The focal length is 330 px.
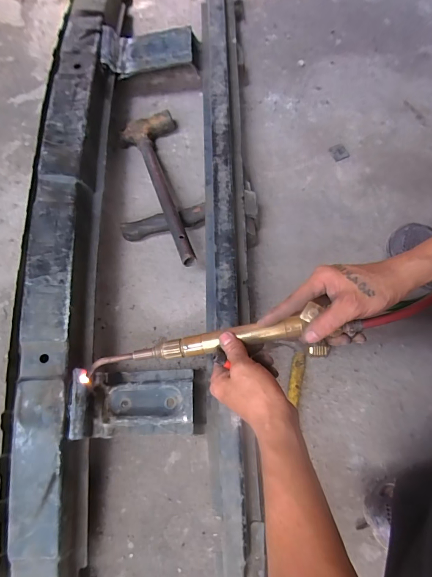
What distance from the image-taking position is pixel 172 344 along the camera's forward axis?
41.1 centimetres

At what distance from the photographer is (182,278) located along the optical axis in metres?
0.63

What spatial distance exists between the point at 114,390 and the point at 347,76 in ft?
2.72

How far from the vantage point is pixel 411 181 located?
693 mm

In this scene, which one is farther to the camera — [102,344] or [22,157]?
[22,157]

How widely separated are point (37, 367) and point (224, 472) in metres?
0.30

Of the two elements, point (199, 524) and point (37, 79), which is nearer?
point (199, 524)

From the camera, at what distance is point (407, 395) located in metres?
0.52

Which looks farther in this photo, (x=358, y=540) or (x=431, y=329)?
(x=431, y=329)

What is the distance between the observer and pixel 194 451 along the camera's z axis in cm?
49.8

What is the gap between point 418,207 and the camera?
26.50 inches

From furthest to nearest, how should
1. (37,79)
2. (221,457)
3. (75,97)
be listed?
(37,79), (75,97), (221,457)

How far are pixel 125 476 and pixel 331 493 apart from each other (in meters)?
0.33

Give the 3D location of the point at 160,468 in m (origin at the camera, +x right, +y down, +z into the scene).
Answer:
(-0.089, 0.290, 0.492)

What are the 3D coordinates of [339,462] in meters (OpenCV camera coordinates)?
(0.196, 0.278, 0.486)

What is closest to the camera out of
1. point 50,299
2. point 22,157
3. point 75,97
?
point 50,299

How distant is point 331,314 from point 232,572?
1.131ft

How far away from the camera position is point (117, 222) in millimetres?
684

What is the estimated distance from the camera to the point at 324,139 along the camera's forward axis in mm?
742

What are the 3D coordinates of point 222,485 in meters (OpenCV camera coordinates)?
(0.009, 0.268, 0.411)

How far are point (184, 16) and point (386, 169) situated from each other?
1.964 ft

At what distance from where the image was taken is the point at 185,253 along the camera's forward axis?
0.57 m

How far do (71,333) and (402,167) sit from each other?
69.0 centimetres
